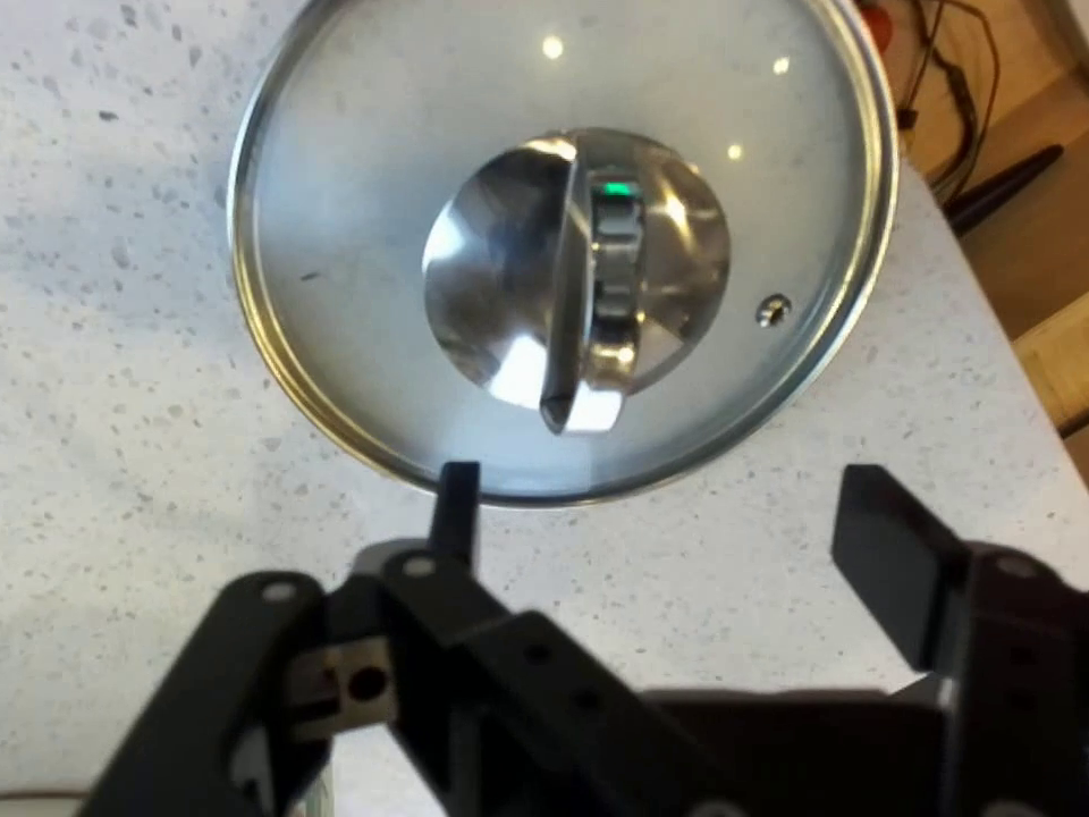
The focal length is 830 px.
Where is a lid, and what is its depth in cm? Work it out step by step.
Position in the image: (363, 284)
Edges: (234, 253), (884, 253)
Size in the image = 884 - 234 = 650 px
Real size ≈ 17.3 cm
Distance from the camera = focal length × real size / size in the image = 830 × 17.3 / 650 = 22.1 cm
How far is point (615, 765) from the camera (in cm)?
7.5
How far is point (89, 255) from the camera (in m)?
0.218
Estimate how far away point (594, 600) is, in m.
0.315
